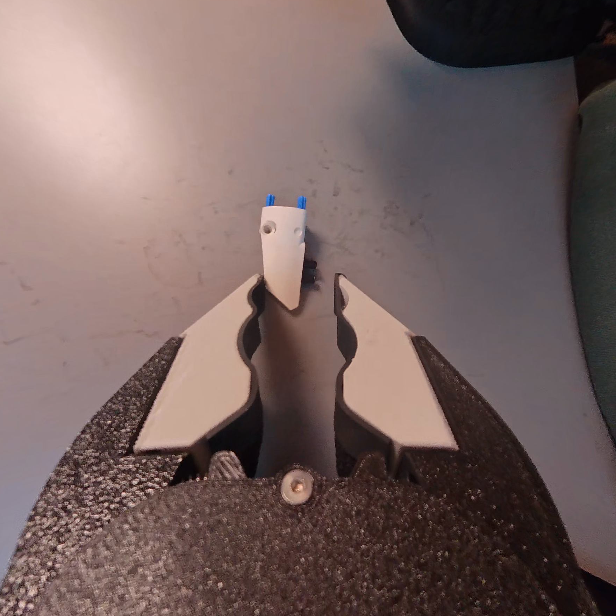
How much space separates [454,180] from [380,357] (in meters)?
0.166

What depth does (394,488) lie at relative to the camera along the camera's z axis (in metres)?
0.052

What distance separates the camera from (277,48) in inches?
7.53

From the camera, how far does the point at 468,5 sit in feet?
0.662

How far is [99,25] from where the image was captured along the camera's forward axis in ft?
0.563

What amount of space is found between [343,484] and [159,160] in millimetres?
184

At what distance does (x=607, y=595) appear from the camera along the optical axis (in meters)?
0.143

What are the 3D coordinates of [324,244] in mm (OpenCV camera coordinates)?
(10, -38, 168)

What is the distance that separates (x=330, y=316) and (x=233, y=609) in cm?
12.8

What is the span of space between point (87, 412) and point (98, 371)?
1.9 centimetres

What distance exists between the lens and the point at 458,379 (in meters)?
0.080

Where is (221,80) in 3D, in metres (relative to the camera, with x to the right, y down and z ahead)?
(-0.054, -0.144, 0.179)

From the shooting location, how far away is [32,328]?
0.132 metres

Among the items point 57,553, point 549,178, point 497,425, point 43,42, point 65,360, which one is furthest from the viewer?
point 549,178

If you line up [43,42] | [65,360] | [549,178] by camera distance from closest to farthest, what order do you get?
1. [65,360]
2. [43,42]
3. [549,178]

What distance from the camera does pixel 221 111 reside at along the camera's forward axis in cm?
17.4

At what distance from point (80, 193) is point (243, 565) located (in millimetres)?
184

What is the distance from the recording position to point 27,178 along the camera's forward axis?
0.146 metres

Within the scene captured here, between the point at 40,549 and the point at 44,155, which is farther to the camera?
the point at 44,155

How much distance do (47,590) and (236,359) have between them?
54 millimetres

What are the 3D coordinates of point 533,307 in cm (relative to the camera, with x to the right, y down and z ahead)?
(14.5, 0.0, 18.2)

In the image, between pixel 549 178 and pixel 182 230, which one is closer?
pixel 182 230

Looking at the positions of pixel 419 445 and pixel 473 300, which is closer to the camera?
pixel 419 445
